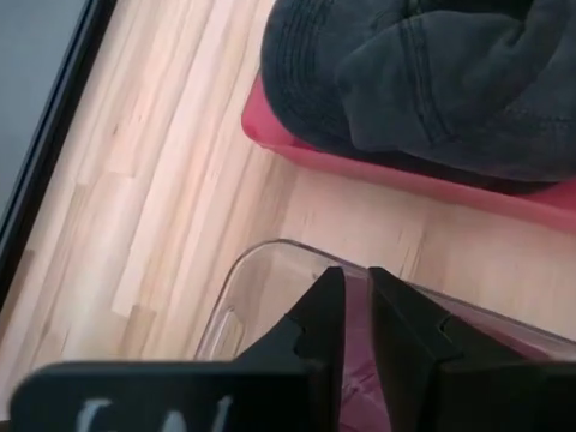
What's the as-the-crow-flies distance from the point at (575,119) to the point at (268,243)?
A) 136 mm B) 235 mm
B
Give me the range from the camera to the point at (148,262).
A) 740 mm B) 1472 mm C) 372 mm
C
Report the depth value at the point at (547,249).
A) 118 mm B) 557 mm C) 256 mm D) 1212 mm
C
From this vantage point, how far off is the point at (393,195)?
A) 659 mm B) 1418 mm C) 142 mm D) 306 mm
D
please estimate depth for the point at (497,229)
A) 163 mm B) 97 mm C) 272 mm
C
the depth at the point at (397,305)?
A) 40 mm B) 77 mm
B
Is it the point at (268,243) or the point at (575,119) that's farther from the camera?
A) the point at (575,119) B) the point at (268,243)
B
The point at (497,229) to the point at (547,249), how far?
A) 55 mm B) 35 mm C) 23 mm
B
